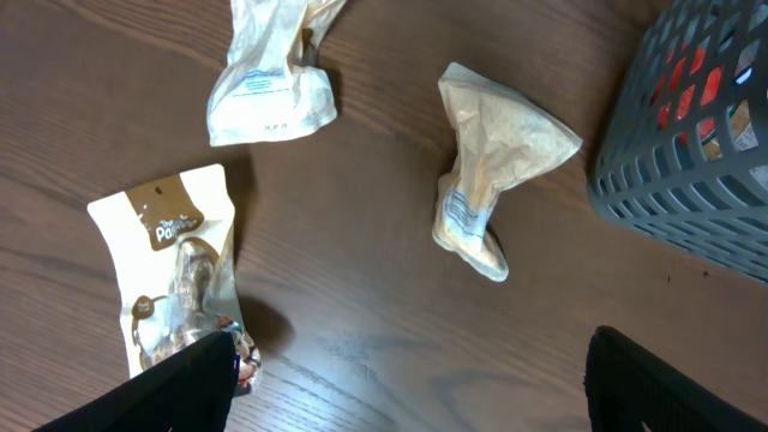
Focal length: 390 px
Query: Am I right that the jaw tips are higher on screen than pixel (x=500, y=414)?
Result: yes
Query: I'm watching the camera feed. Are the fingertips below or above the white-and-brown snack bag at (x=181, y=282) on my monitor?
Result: below
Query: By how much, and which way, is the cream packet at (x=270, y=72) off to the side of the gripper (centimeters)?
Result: left: 10.6
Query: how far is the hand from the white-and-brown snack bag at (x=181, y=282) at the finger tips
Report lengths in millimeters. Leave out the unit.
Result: 313
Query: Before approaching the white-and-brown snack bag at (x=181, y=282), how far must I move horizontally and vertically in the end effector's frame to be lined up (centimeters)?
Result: left: 18.4, then down: 13.4
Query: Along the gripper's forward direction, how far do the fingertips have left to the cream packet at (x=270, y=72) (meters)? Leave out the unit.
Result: 0.306
